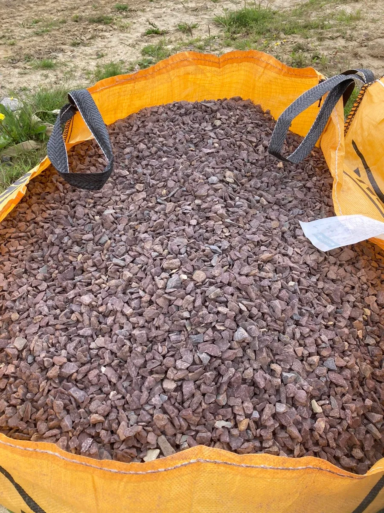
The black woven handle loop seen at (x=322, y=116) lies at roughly 114.6 cm from the camera.
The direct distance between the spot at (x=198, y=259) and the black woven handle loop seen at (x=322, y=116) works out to 41.3 cm.
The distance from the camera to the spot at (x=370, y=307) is 103.7 cm.
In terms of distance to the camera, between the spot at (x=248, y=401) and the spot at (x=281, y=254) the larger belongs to the spot at (x=281, y=254).
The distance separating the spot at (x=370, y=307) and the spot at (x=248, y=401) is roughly 30.7 cm.
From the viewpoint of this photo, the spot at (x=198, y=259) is 103.1 cm away.
